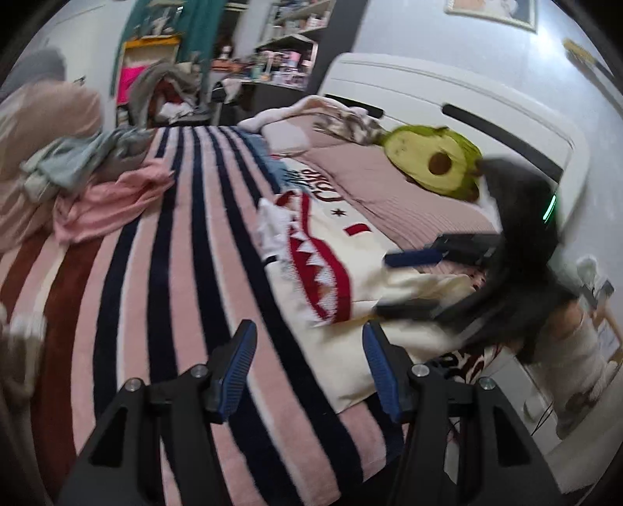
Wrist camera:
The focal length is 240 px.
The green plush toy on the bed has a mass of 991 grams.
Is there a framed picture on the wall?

Yes, there is.

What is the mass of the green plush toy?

The green plush toy has a mass of 991 grams.

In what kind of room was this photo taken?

A bedroom.

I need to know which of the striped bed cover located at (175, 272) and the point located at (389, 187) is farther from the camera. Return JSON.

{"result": "point located at (389, 187)"}

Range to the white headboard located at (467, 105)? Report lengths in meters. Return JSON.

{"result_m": 0.60}

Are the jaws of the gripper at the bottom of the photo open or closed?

The jaws of the gripper are open.

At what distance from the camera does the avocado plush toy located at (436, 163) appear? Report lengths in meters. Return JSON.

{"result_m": 0.63}

